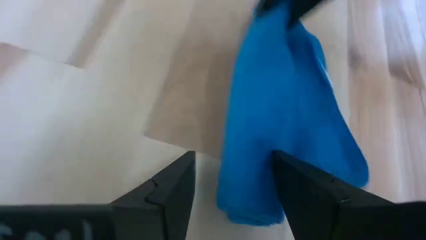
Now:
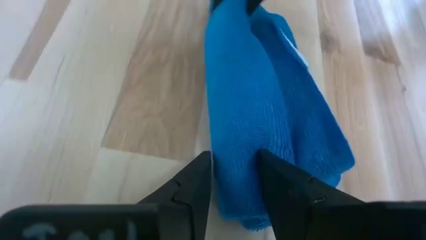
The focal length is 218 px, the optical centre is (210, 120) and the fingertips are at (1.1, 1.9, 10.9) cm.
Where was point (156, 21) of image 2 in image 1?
[198, 25]
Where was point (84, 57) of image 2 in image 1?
[132, 53]
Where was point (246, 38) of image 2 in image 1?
[279, 50]
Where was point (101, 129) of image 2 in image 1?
[142, 118]
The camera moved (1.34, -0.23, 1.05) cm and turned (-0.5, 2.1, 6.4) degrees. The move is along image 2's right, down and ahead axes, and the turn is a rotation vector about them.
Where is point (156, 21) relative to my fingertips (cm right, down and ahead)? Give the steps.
In image 1: (198, 25)
Lens distortion: small
Corrected for the turn = (198, 25) rotated by (0.5, -2.1, -6.4) degrees = (179, 25)
Shift in x = 179 − 156 = 23 px
Pixels from centre = 179 − 210 = -31 px
Depth = (focal length × move right − pixels from centre × move ahead) / shift = (218 × 1.34 − (-31) × 1.05) / 23 = (292.12 − (-32.55)) / 23 = 324.67 / 23 = 14.1 cm
Right of the camera = (x − centre x) × depth / focal length = (156 − 210) × 14.1 / 218 = -3.5 cm
Down from the camera = (y − centre y) × depth / focal length = (21 − 120) × 14.1 / 218 = -6.4 cm
From the fingertips = (right, down, depth) − fingertips = (-3.5, -6.4, 14.1) − (1.1, 1.9, 10.9) = (-4.6, -8.3, 3.2) cm
Would closing now pinch that exact spot? no
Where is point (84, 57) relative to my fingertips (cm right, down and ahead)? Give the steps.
In image 1: (132, 53)
Lens distortion: small
Corrected for the turn = (132, 53) rotated by (0.5, -2.1, -6.4) degrees = (115, 60)
Shift in x = 115 − 84 = 31 px
Pixels from centre = 115 − 210 = -95 px
Depth = (focal length × move right − pixels from centre × move ahead) / shift = (218 × 1.34 − (-95) × 1.05) / 31 = (292.12 − (-99.75)) / 31 = 391.87 / 31 = 12.6 cm
Right of the camera = (x − centre x) × depth / focal length = (84 − 210) × 12.6 / 218 = -7.3 cm
Down from the camera = (y − centre y) × depth / focal length = (57 − 120) × 12.6 / 218 = -3.6 cm
From the fingertips = (right, down, depth) − fingertips = (-7.3, -3.6, 12.6) − (1.1, 1.9, 10.9) = (-8.4, -5.5, 1.7) cm
Would closing now pinch that exact spot? no
